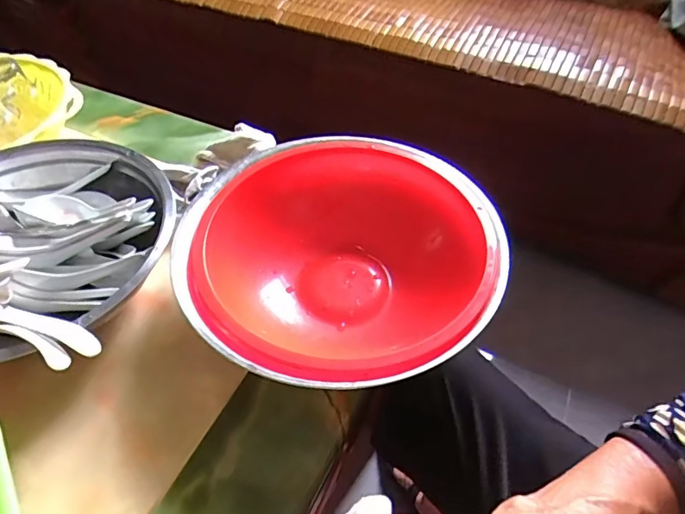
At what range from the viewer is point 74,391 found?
402 millimetres

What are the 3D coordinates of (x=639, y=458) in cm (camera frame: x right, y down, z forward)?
(18.2, 12.3, 29.8)

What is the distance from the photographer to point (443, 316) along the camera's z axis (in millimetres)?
427

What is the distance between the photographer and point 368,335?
0.432m

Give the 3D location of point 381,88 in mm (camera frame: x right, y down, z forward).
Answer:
(72, -310, 894)

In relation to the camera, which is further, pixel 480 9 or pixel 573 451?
pixel 480 9

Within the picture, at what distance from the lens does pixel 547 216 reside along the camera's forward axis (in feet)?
3.238

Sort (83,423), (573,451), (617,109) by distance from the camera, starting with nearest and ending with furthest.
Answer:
(83,423), (573,451), (617,109)

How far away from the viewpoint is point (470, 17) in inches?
38.47

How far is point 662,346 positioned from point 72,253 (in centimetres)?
107.7

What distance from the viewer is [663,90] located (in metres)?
0.821

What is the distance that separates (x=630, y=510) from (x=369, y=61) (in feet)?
2.645

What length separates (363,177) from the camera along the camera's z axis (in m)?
0.478

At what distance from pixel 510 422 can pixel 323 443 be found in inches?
7.41

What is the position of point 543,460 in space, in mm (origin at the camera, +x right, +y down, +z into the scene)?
(186, 188, 450)

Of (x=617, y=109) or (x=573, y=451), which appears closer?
(x=573, y=451)

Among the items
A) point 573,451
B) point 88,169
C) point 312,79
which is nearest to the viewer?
point 573,451

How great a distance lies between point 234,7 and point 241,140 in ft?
1.959

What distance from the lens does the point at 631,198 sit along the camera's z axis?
2.950 feet

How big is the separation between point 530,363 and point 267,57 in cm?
86.9

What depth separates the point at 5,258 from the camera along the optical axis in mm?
405

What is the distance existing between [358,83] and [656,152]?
20.89 inches

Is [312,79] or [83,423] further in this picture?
[312,79]
